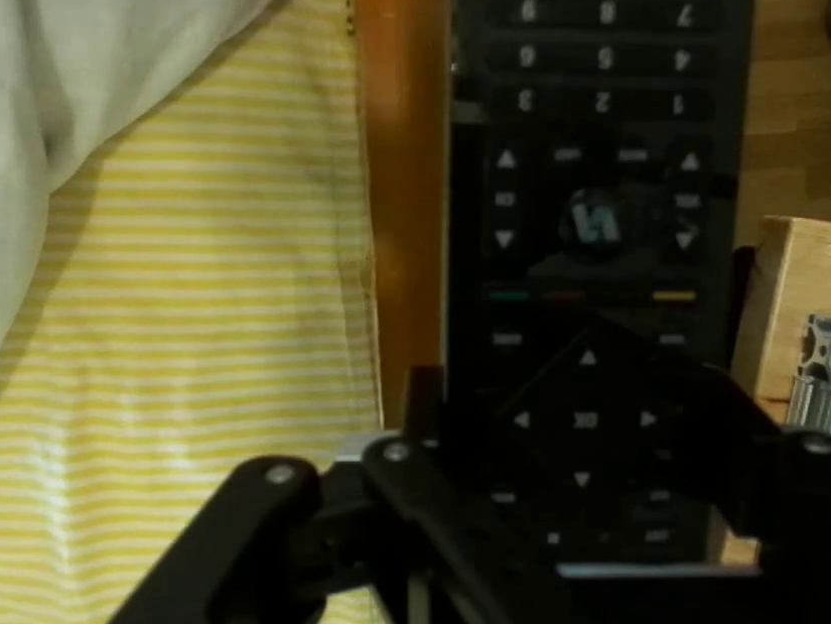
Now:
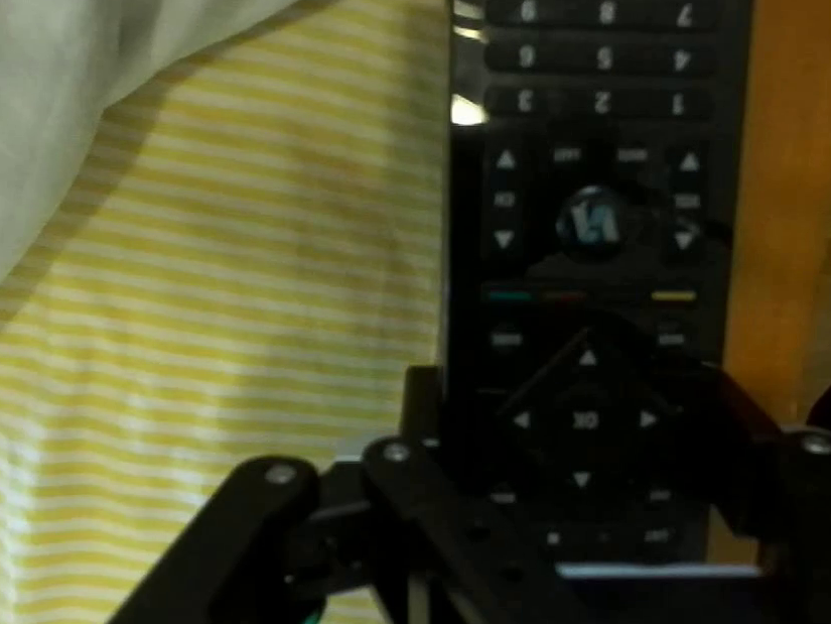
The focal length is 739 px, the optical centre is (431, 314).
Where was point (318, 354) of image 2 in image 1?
[255, 341]
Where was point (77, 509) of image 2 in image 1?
[99, 484]
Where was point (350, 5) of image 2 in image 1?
[222, 74]
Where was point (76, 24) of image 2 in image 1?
[12, 160]
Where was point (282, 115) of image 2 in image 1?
[189, 168]
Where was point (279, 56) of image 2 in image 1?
[177, 124]
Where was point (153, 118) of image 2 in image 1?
[93, 189]
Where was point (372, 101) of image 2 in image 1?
[255, 143]
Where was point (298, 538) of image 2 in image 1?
on the gripper
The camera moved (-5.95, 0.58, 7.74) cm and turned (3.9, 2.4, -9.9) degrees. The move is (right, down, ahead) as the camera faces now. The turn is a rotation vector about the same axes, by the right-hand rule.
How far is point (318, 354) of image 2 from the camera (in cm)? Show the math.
In image 1: (255, 341)
Lens distortion: small
Without the rotation = (255, 341) rotated by (-3.9, -2.4, 9.9) degrees = (215, 358)
Disparity in x = 215 - 318 = -103 px
Pixels from centre = 215 - 431 = -216 px
Depth = (focal length * move right - pixels from centre * move ahead) / disparity = (739 * (-5.95) - (-216) * 7.74) / (-103) = (-4397.05 - (-1671.84)) / (-103) = -2725.21 / (-103) = 26.5 cm
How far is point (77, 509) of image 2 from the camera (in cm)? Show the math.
In image 1: (99, 484)
Lens distortion: small
Without the rotation = (99, 484) rotated by (-3.9, -2.4, 9.9) degrees = (26, 477)
Disparity in x = 26 - 77 = -51 px
Pixels from centre = 26 - 431 = -405 px
Depth = (focal length * move right - pixels from centre * move ahead) / disparity = (739 * (-5.95) - (-405) * 7.74) / (-51) = (-4397.05 - (-3134.7)) / (-51) = -1262.35 / (-51) = 24.8 cm
